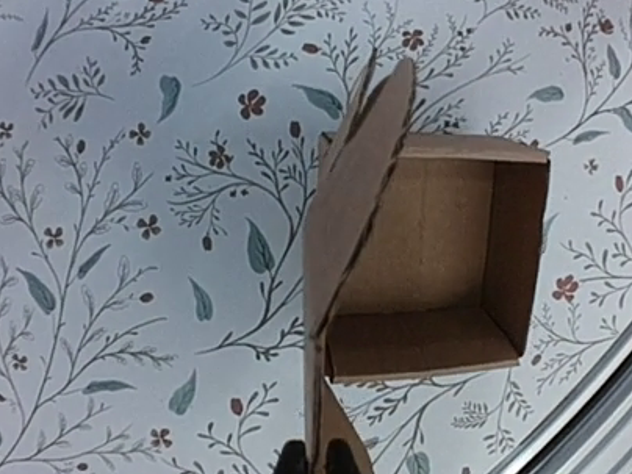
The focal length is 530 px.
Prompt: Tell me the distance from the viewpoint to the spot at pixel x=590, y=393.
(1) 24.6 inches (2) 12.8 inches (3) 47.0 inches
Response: (2)

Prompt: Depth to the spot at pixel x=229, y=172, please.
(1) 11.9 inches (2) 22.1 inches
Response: (1)

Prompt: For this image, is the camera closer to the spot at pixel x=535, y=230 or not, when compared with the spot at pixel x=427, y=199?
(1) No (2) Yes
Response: (2)

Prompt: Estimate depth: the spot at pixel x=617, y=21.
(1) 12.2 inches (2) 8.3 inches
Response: (1)

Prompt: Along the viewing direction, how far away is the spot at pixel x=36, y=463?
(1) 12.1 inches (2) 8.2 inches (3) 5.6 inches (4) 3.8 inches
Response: (1)

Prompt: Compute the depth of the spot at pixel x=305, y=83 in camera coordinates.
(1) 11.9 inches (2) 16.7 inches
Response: (1)

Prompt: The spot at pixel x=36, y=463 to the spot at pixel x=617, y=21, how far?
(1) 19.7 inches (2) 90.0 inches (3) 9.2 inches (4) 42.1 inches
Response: (1)

